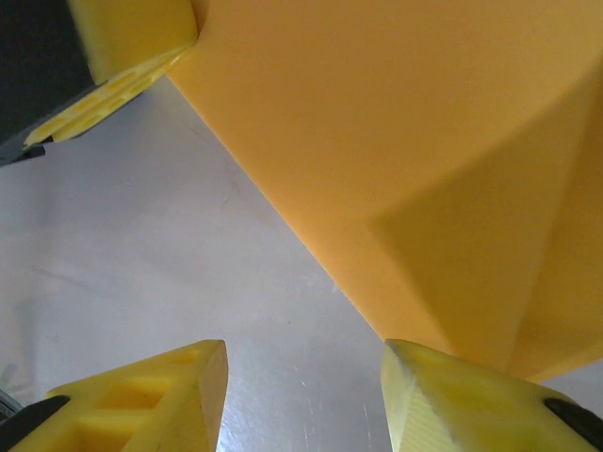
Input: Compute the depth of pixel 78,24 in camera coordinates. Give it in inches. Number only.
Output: 3.4
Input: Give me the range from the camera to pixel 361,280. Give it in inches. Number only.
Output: 4.7
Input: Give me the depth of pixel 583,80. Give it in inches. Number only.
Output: 3.1
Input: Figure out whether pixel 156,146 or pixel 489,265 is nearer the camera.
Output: pixel 489,265
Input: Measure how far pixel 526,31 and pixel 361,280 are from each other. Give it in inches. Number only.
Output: 3.1
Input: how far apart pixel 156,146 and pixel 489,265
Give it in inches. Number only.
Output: 5.1
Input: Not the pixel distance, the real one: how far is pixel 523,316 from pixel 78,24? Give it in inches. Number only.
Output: 5.3
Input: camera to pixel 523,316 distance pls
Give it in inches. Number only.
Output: 3.8
